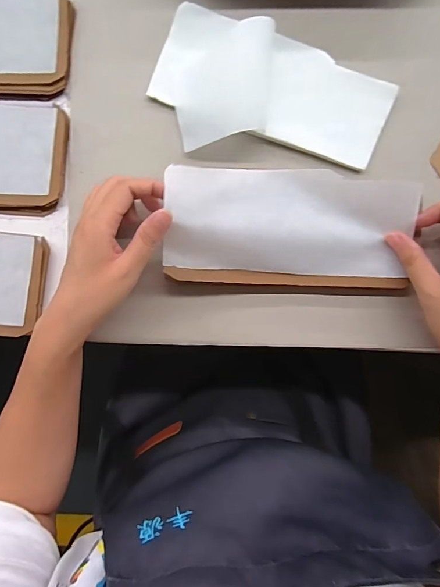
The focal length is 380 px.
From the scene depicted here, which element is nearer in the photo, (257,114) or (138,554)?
(138,554)

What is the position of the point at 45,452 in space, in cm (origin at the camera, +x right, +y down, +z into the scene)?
(-15.4, 13.9, 32.4)

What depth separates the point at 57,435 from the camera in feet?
1.09

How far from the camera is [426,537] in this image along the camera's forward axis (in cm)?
29.3

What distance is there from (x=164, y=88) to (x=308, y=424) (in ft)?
1.28

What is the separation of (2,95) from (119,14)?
0.457 ft

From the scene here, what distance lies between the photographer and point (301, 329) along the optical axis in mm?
362

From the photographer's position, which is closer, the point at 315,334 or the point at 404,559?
the point at 404,559

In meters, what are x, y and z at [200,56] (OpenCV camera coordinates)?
(-0.019, -0.217, 0.339)

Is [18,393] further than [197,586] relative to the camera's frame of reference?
Yes

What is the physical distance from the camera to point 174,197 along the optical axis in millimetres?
305

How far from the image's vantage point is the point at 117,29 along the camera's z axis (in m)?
0.36

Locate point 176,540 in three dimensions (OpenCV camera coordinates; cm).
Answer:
(-3.0, 16.6, 25.6)

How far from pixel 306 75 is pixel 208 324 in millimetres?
246

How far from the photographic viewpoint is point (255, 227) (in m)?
0.32

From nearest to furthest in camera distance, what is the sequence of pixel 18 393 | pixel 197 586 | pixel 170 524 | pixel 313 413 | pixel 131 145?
pixel 197 586
pixel 170 524
pixel 18 393
pixel 131 145
pixel 313 413

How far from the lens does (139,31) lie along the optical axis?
35.7 centimetres

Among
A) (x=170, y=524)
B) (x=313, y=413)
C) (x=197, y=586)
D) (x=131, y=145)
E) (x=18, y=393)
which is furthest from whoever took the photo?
(x=313, y=413)

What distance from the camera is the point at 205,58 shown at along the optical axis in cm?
33.8

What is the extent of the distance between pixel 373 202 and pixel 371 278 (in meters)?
0.07

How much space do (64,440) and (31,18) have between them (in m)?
0.40

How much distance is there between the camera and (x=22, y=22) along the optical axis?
34.6cm

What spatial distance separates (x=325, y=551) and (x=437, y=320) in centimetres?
19.2
